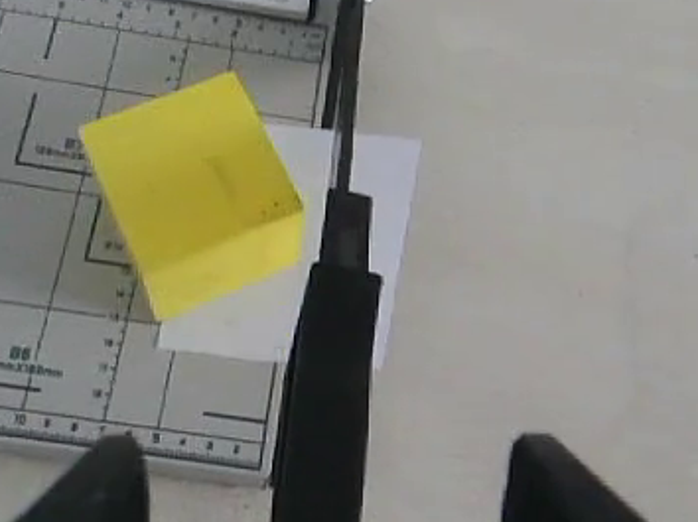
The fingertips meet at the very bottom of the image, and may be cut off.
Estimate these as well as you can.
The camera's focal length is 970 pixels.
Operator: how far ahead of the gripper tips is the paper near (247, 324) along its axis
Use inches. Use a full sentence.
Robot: The fingertips would draw level with the paper near (247, 324) after a forward move of 9.7 inches.
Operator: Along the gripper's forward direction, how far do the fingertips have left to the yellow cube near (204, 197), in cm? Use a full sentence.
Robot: The gripper's remaining advance to be level with the yellow cube near (204, 197) is 22.2 centimeters.
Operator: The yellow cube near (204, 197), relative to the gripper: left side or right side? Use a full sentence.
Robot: In this image, the yellow cube near (204, 197) sits on the gripper's left.
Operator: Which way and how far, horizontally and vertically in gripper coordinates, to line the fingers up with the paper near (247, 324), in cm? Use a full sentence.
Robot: Aligning the claw with the paper near (247, 324) in gripper coordinates takes 3.1 centimeters left and 9.2 centimeters down.
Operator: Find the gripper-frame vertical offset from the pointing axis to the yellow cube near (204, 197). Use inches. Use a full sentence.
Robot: The TCP, moving up or down in the gripper's own frame to center on the yellow cube near (204, 197), needs to go 1.2 inches down.
